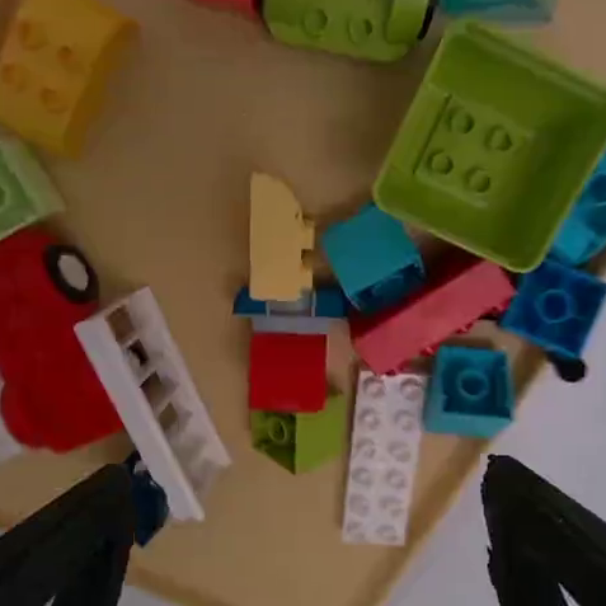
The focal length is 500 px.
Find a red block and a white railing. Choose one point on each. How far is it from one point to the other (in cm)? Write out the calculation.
Red block: at (289, 370), depth ≈ 21.5 cm
White railing: at (151, 403), depth ≈ 21.1 cm
Difference in the image plane ≈ 6.0 cm
Depth difference = 21.5 − 21.1 = 0.4 cm
Distance = √(difference in the image plane² + depth difference²) = √(6.0² + 0.4²) = 6.0 cm
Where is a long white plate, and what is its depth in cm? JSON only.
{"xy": [383, 460], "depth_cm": 24.1}
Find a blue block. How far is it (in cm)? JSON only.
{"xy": [555, 305], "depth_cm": 19.9}
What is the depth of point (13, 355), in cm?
21.3
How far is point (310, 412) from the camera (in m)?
0.211
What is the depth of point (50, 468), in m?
0.260
